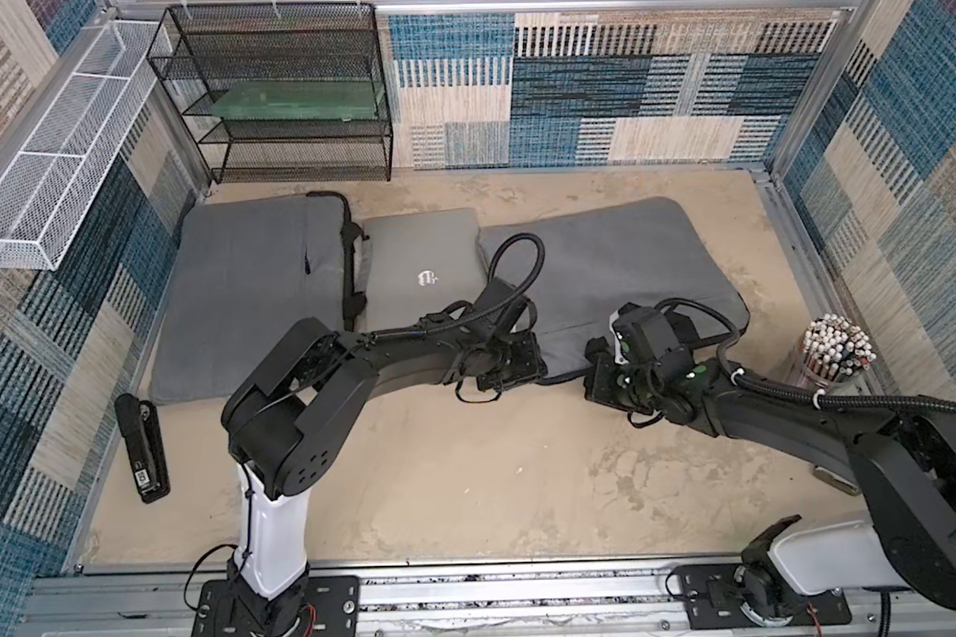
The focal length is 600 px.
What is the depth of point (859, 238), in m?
1.03
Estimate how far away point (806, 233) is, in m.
1.19
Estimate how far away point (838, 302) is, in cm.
108.6
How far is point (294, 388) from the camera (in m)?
0.54
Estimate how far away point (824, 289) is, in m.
1.11
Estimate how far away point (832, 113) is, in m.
1.09
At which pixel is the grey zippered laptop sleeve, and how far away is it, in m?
(305, 252), 1.075 m
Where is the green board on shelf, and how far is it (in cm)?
(297, 102), 95.5 cm
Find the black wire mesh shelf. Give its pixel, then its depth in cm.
(297, 102), 95.5 cm
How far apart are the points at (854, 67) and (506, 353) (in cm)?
78.4
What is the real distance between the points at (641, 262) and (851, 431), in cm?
58.8
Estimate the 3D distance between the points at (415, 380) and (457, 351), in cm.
7.1
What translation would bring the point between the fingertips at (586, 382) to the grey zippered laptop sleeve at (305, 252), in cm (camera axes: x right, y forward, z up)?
-47.2, 15.6, 19.3
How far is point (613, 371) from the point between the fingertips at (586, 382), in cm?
10.4
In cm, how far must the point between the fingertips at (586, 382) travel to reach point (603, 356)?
11.0
